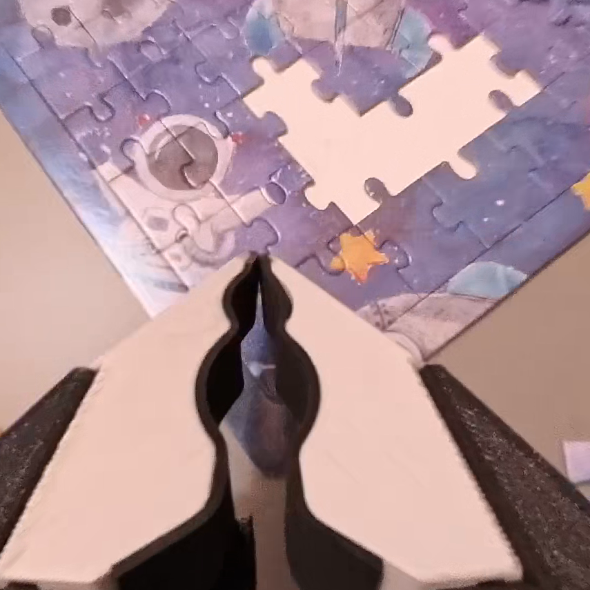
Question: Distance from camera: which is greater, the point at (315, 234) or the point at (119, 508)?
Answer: the point at (315, 234)

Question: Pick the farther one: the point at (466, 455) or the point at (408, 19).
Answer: the point at (408, 19)

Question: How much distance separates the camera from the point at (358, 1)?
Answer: 21 cm

